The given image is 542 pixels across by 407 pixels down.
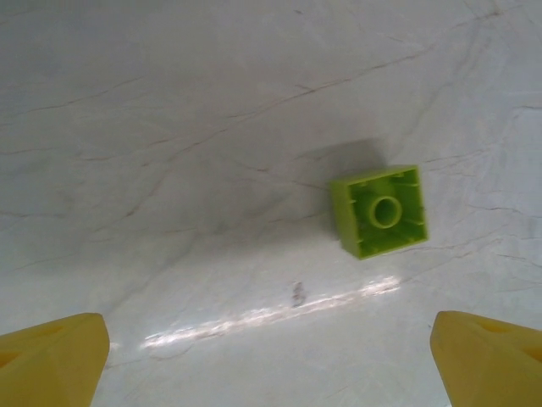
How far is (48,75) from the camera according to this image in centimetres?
12.5

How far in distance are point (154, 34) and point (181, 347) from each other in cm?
13.2

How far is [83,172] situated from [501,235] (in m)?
0.199

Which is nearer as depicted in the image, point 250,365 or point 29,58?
point 29,58

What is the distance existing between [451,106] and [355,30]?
0.058 metres

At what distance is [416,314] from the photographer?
16.5 cm

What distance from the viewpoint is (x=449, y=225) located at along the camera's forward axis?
6.39 inches

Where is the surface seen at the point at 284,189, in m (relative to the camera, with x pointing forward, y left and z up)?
(0.146, -0.008, 0.007)

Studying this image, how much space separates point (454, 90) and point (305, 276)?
0.365ft

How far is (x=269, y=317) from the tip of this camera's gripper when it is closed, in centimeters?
6.2

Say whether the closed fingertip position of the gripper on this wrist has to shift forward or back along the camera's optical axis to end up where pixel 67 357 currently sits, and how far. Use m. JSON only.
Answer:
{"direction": "back", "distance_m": 0.017}

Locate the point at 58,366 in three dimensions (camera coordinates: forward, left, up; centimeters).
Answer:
(7.3, 4.6, -3.6)

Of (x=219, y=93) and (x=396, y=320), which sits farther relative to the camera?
(x=396, y=320)

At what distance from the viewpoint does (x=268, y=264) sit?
0.149 m

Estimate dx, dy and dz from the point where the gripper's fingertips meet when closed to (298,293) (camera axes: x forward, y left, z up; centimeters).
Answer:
(6.1, -1.4, -0.6)

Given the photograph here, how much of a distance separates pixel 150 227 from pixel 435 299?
5.59 inches

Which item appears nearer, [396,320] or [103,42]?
[103,42]

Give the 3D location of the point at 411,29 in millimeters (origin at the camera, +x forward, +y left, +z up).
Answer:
(147, -65, 78)

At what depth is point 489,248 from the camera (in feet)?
0.551

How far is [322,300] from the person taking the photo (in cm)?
15.6

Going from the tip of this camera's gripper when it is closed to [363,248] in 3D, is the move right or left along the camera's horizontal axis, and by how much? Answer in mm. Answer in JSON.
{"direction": "right", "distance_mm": 39}

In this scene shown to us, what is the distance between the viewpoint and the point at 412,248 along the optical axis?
0.161 meters

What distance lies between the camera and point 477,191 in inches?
6.41

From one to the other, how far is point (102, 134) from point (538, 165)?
206 millimetres

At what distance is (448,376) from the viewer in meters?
0.086
